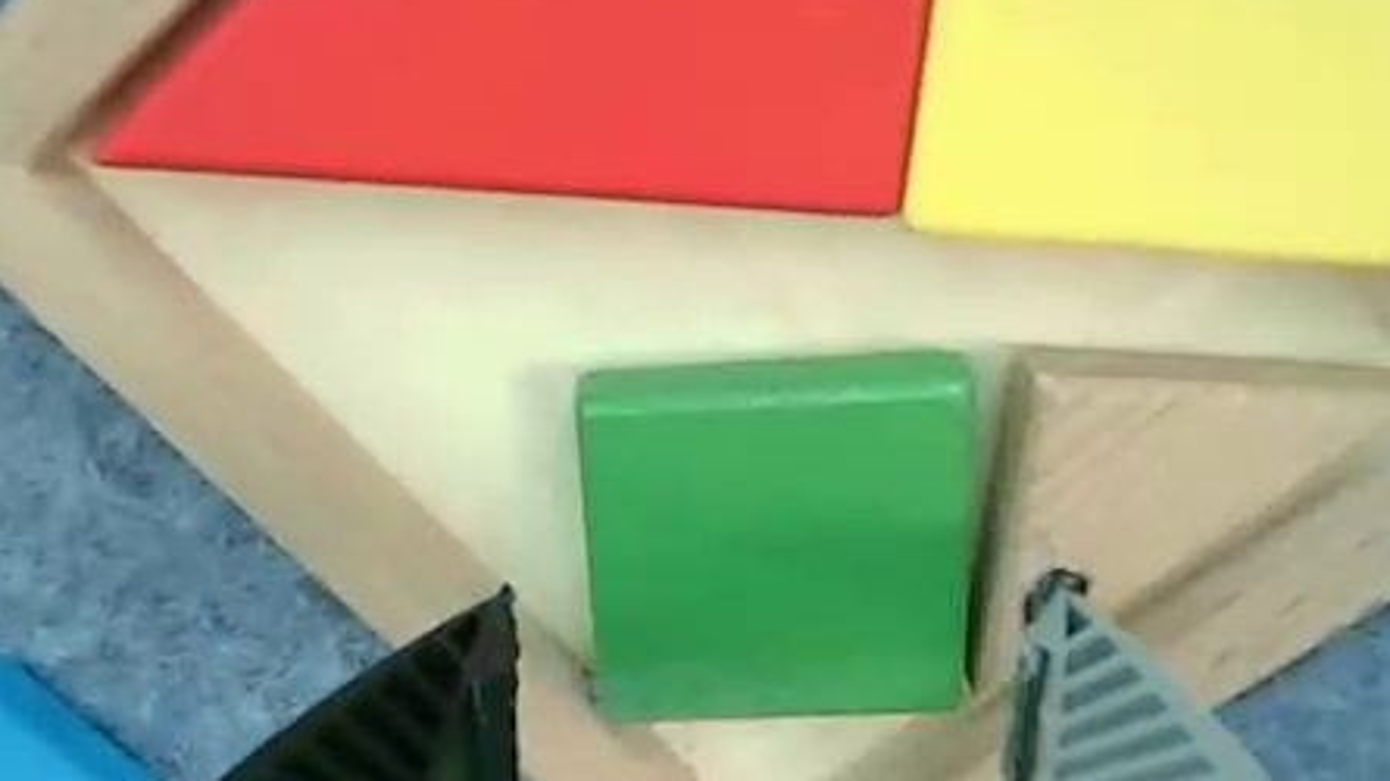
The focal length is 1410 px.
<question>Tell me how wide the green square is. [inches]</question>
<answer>Around 1.4 inches.</answer>
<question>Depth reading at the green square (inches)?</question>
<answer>Around 5.1 inches.</answer>
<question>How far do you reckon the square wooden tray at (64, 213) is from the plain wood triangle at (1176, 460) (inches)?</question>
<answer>Around 4.0 inches.</answer>
